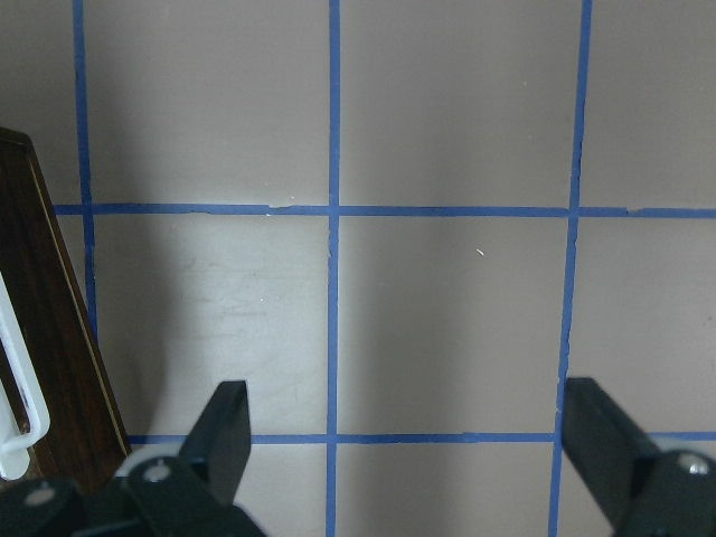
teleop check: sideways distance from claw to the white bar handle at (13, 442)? Close to 25.4 centimetres to the left.
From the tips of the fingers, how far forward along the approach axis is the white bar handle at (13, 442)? Roughly 16.6 centimetres ahead of the tips.
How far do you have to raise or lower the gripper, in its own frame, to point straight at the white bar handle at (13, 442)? Around 11.8 centimetres down, I think.
